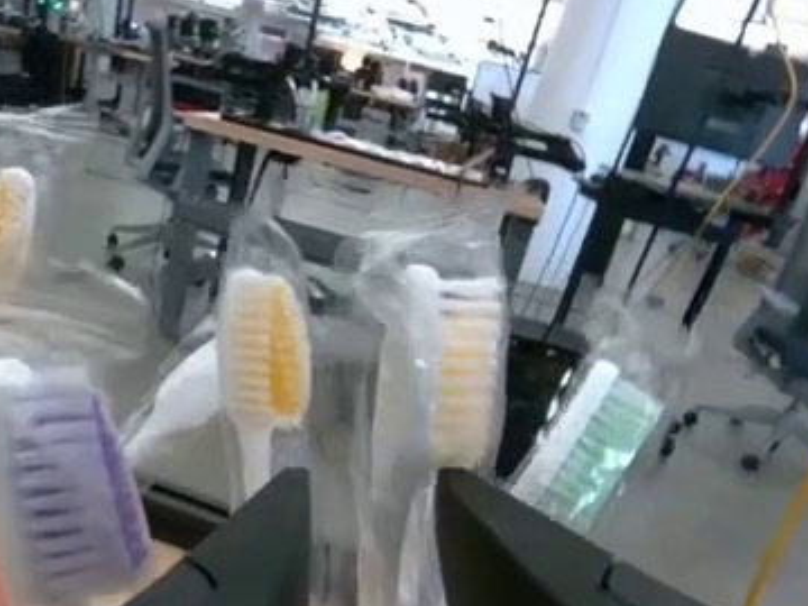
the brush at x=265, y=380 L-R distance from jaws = 0.7 inches left
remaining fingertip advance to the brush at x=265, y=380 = 1.0 inches
